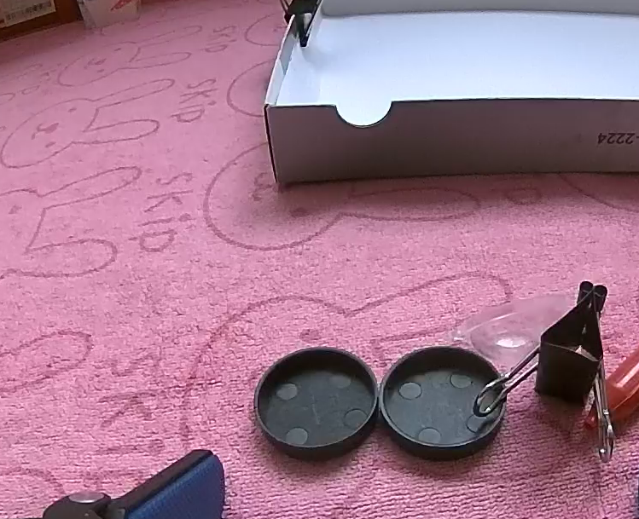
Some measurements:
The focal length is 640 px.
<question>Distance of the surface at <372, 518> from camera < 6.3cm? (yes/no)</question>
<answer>no</answer>
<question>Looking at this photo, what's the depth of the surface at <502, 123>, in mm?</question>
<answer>approximately 234mm</answer>
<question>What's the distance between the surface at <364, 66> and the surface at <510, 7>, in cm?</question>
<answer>approximately 14.5cm</answer>
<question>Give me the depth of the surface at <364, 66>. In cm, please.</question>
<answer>approximately 34.5cm</answer>
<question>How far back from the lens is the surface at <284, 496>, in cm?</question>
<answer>approximately 15.5cm</answer>
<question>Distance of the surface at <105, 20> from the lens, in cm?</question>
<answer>approximately 51.9cm</answer>
